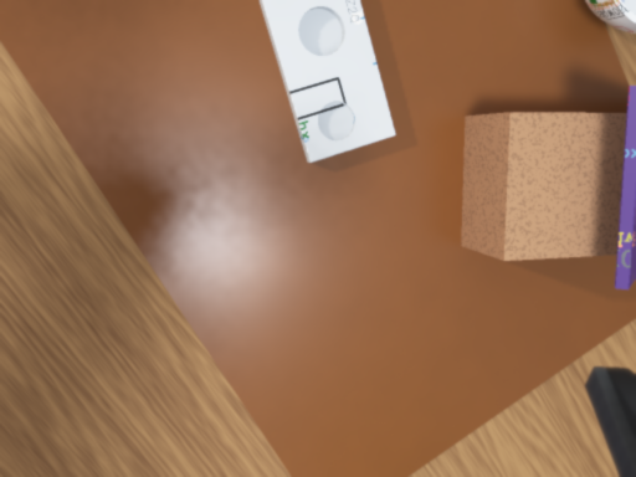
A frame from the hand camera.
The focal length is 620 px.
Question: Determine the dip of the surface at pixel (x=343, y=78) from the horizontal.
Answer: 0°

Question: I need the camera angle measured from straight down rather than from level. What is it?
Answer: 16°

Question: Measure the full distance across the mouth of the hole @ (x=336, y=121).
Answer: 2.1 cm

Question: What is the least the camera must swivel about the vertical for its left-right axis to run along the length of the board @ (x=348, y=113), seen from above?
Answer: 73°

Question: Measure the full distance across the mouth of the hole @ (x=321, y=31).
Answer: 2.5 cm

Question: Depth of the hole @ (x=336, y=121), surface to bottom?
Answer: 0.4 cm

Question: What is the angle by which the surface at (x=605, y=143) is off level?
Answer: 0°

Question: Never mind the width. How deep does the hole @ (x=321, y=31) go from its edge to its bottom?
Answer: 0.6 cm

